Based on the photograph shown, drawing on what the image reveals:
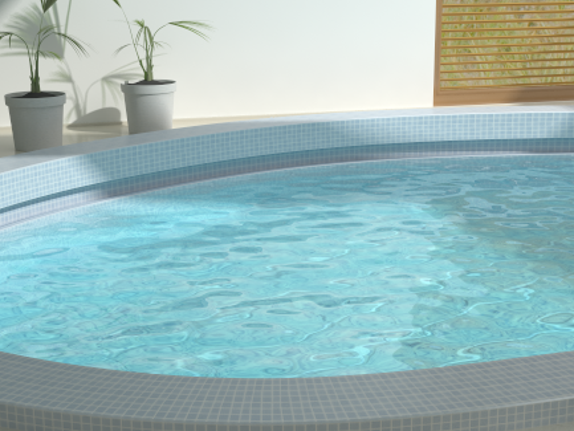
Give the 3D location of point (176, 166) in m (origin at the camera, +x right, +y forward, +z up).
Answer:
(-0.75, 8.07, 0.33)

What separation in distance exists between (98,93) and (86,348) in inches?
178

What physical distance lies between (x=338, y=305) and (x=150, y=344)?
97 centimetres

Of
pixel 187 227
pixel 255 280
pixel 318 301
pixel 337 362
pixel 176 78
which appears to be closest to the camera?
pixel 337 362

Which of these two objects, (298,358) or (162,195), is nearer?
(298,358)

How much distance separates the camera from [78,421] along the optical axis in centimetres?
332

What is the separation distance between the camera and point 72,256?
631cm

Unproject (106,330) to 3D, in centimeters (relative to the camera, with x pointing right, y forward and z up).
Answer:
(-78, 508, -50)

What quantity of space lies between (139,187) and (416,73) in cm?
289

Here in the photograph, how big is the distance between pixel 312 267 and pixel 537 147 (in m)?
3.81

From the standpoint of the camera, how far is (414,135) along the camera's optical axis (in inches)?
356

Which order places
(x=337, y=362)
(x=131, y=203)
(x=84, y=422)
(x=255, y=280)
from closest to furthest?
(x=84, y=422) < (x=337, y=362) < (x=255, y=280) < (x=131, y=203)

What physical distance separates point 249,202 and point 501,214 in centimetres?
161

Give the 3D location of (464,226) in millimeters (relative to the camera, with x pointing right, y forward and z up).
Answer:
(1046, 6933, -64)

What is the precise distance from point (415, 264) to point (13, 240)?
7.50 feet

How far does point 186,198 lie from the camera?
305 inches

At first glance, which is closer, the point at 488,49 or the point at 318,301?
the point at 318,301

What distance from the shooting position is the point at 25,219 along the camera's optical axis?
281 inches

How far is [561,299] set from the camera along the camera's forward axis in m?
5.50

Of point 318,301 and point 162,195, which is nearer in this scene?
point 318,301

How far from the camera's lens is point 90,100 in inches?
358

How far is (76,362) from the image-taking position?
4.69m

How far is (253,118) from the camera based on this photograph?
372 inches
